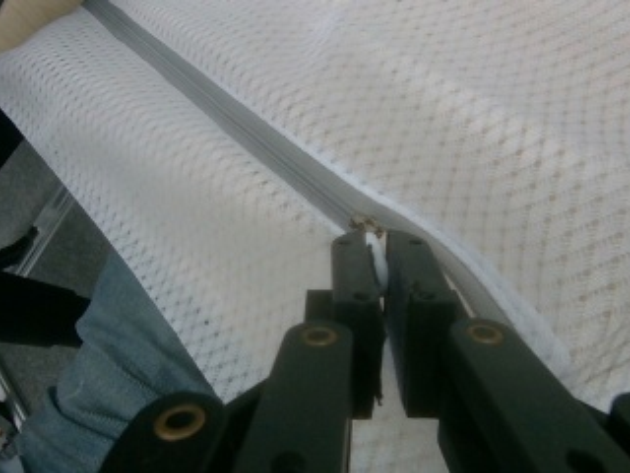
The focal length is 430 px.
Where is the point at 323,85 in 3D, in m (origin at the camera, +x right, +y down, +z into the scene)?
(0.004, -0.072, 0.203)

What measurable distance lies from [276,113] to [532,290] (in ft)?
0.44

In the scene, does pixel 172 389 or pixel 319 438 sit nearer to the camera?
pixel 319 438

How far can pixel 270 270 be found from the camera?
18.2cm

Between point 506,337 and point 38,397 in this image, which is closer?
point 506,337

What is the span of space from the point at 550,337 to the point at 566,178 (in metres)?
0.06

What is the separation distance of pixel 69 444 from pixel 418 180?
26.9 centimetres

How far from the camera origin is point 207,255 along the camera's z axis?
19.3 cm

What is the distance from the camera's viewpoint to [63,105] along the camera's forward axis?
9.81 inches

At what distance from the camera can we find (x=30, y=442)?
295 millimetres

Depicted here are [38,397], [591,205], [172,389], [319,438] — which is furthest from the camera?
[38,397]

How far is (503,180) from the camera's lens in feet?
0.53

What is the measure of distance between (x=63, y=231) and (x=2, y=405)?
1.652ft

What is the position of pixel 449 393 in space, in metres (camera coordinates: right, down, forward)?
(0.023, 0.027, 0.072)

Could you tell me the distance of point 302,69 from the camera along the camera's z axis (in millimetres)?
211

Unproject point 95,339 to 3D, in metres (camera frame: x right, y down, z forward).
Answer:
(-0.147, 0.070, 0.294)

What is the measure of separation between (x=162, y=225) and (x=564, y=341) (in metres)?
0.17

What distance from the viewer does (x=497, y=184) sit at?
0.16 meters

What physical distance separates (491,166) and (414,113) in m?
0.04

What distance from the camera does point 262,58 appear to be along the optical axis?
22.2 centimetres

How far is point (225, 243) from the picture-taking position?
0.19m

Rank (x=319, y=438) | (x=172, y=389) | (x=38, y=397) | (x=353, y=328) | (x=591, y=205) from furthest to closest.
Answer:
(x=38, y=397), (x=172, y=389), (x=591, y=205), (x=353, y=328), (x=319, y=438)

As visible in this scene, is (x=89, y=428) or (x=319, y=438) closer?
(x=319, y=438)
